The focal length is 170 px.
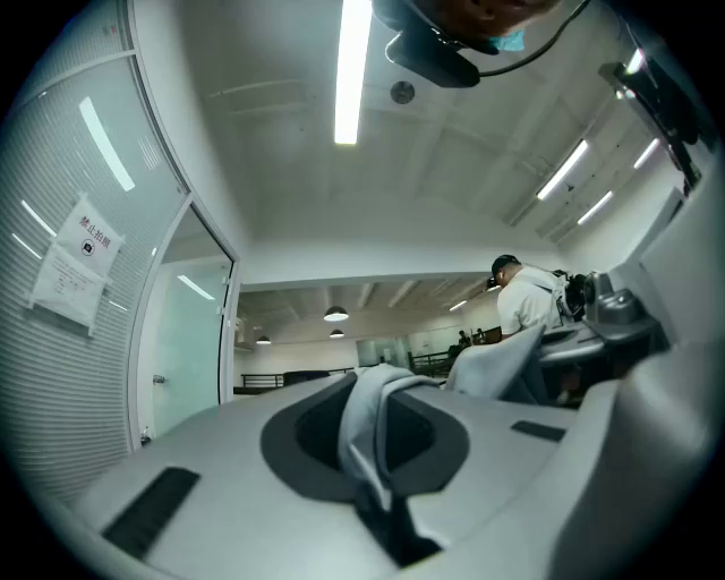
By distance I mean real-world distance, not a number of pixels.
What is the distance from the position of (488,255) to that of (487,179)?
4.405 ft

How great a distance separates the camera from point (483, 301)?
613.9cm

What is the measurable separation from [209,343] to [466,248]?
342.2cm

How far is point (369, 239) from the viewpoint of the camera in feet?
7.153

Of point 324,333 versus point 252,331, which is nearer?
point 252,331

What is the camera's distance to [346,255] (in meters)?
2.029

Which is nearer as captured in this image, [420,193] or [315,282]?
[315,282]

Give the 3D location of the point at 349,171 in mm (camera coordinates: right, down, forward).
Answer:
(-157, -1618, 2071)

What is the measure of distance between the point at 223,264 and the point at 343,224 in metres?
1.516

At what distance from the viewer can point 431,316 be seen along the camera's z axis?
715.7 centimetres

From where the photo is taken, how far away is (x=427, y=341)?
6.746 meters

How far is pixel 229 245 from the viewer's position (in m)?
1.397

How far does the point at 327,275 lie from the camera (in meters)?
1.877

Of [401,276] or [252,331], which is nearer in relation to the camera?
[401,276]

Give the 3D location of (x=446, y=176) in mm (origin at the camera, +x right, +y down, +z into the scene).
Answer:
(1352, -1789, 2241)

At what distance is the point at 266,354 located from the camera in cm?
574.5

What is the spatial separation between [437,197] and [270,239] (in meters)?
2.760

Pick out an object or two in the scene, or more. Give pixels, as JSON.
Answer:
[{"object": "cloth", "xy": [368, 426]}]
